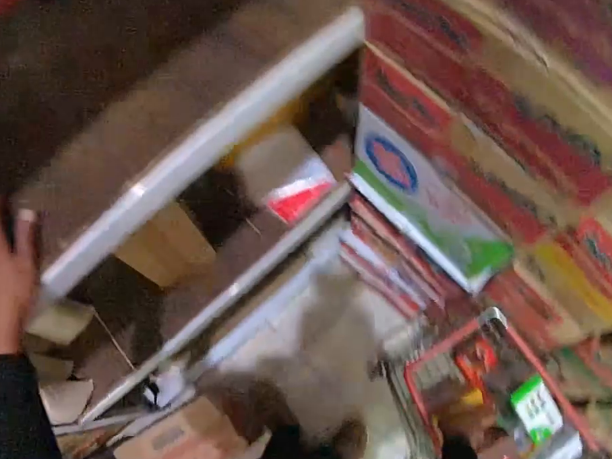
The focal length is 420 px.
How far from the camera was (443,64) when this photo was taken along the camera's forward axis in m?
0.379

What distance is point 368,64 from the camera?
0.484 meters

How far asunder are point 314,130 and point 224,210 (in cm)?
24.9

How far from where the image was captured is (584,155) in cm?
29.3

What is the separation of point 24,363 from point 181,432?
2.961 ft

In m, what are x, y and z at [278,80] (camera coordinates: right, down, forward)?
(-0.027, -0.150, 0.399)

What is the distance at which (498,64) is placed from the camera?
308 millimetres

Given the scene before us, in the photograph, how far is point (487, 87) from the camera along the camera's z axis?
346 millimetres

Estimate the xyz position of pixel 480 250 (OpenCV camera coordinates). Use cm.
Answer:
(26.9, 3.6, 60.2)

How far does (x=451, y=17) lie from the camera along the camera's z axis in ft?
1.027

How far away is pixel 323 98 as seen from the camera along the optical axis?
32.78 inches

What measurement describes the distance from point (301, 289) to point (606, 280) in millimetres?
979

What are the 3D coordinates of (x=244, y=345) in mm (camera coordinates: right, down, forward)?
(-198, 381, 1308)

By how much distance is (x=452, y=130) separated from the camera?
17.21 inches

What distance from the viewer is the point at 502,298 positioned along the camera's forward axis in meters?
0.707
